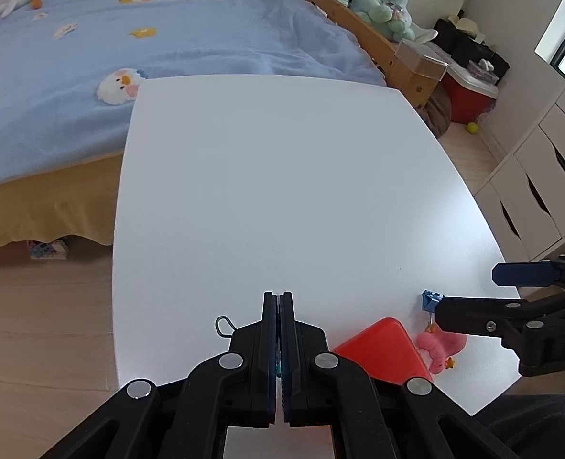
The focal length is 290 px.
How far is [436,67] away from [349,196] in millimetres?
301

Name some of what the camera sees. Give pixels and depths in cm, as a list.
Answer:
- blue clip (429, 300): 19.1 cm
- blue cover (130, 30): 50.6 cm

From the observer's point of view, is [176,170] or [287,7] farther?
[287,7]

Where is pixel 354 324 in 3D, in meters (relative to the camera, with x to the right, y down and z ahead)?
(0.047, 0.062, 0.181)

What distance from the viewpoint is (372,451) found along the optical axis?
45 mm

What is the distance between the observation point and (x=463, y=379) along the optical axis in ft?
0.56

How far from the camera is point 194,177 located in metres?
0.22

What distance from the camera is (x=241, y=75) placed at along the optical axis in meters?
0.31

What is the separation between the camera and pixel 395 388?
0.07 meters

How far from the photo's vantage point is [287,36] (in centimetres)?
54.3

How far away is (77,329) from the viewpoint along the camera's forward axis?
0.54 meters

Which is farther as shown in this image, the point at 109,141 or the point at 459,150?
the point at 459,150

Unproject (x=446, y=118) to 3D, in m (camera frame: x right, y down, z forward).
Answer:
(0.786, -0.529, 1.178)

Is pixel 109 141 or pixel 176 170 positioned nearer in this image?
pixel 176 170

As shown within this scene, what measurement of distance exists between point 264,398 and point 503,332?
103mm

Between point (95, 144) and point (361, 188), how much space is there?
1.143 feet

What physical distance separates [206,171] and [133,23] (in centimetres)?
64.6

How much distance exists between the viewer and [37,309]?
1.738 ft
